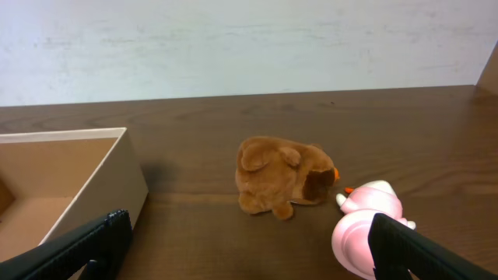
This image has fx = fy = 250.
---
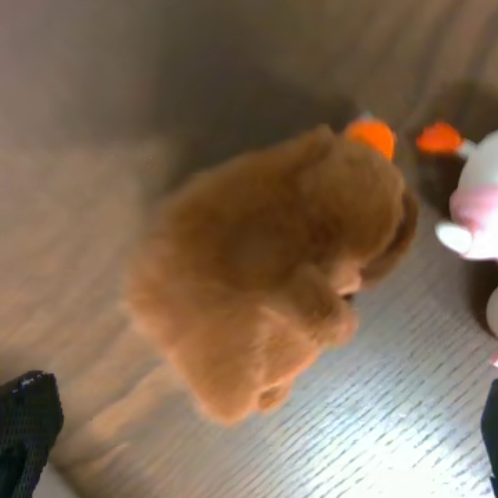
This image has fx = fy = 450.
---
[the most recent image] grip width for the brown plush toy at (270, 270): 10.3 cm
